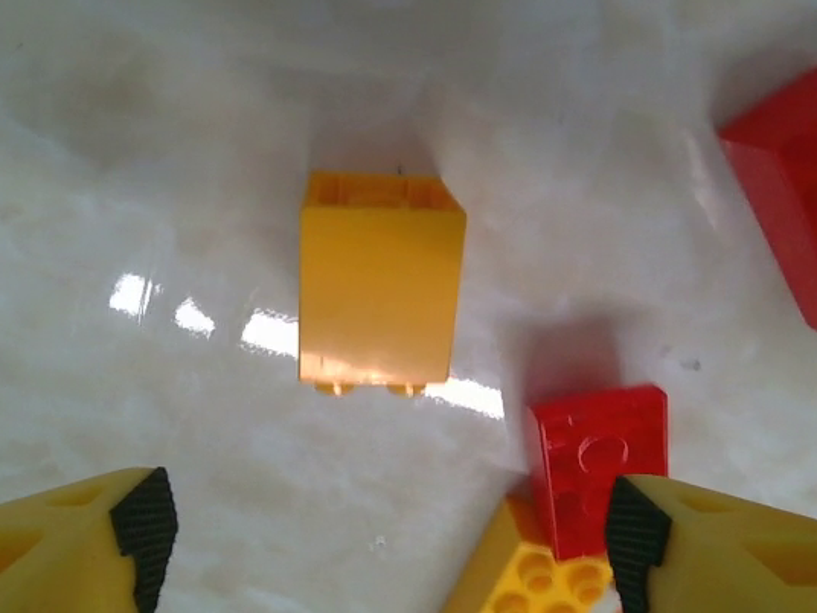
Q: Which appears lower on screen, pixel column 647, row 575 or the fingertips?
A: pixel column 647, row 575
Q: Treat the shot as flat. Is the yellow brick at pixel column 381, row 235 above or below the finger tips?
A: above
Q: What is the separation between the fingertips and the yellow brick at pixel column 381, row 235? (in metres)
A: 0.048
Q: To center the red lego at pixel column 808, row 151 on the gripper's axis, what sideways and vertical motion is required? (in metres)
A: right by 0.087; up by 0.042
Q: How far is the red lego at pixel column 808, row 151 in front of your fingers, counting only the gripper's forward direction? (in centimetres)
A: 5.4
